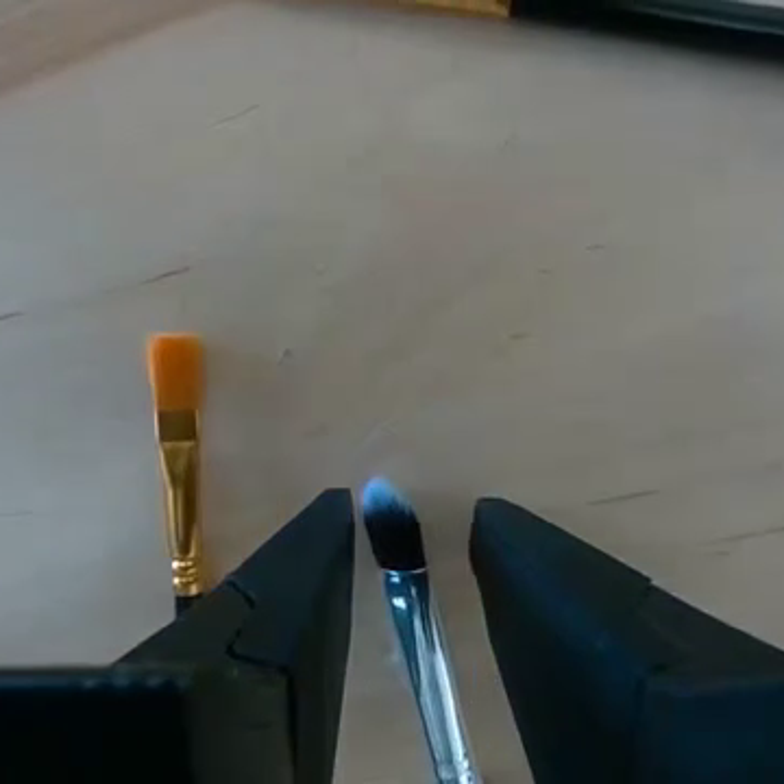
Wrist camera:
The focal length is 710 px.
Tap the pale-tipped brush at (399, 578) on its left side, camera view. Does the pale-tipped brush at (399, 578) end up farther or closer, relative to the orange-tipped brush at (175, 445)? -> Farther.
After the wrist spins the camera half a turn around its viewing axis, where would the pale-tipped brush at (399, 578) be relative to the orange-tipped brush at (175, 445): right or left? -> Left.
